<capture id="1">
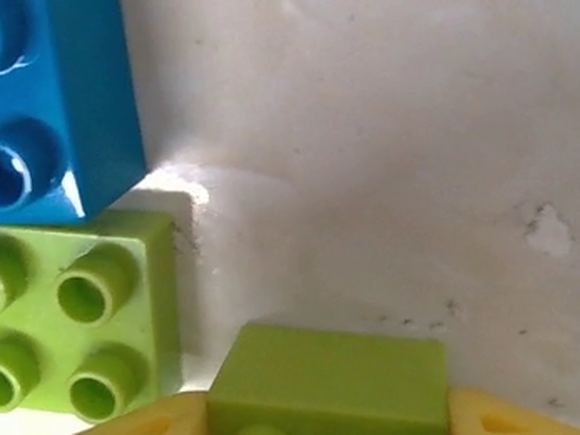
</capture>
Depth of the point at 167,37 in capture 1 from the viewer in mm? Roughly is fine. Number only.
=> 90
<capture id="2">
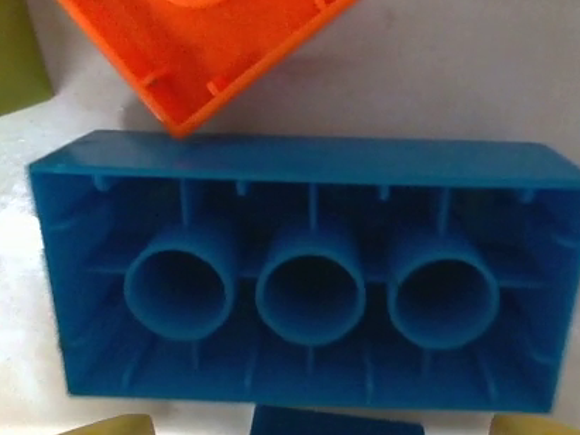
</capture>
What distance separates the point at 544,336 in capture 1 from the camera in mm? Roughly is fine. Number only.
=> 96
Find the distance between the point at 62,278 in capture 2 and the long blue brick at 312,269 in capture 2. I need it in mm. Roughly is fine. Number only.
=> 32
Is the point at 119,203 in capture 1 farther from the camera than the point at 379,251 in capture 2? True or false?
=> True
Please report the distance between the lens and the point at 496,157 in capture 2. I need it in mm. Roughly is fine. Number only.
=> 68
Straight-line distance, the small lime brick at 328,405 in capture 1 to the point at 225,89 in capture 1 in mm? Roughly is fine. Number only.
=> 45
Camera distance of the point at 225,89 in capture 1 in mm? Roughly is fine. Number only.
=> 92
